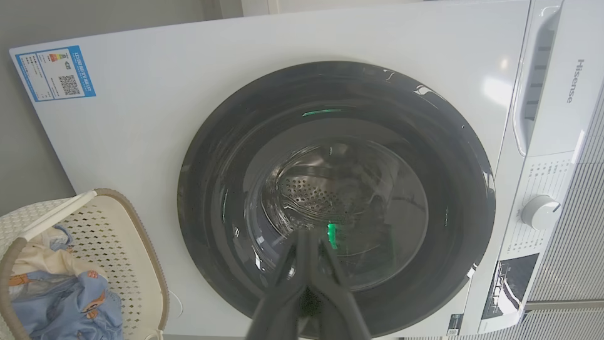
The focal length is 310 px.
### Estimate depth: the spot at column 136, row 9.
812 millimetres.

### Need depth of the spot at column 26, row 81 from the camera.
471 millimetres.

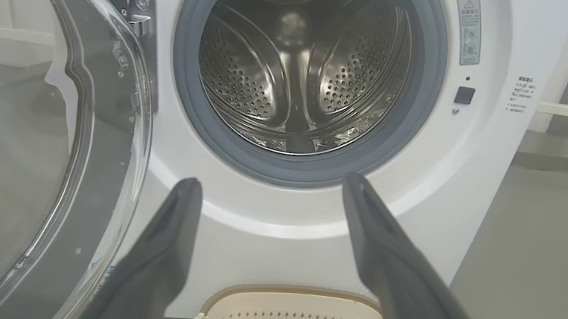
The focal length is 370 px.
### Estimate depth: the spot at column 497, row 48.
444 millimetres.

### Need depth of the spot at column 447, row 136 from the camera.
507 millimetres.

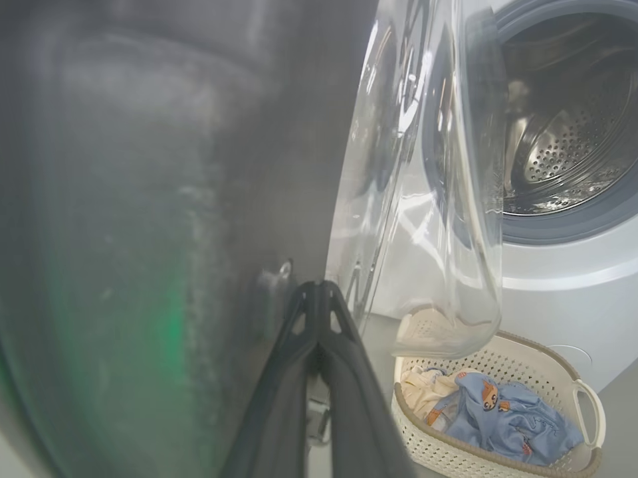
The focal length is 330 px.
### Estimate depth: the spot at column 483, row 413.
479 millimetres.

### Need depth of the spot at column 625, row 103 from the camera.
397 millimetres.

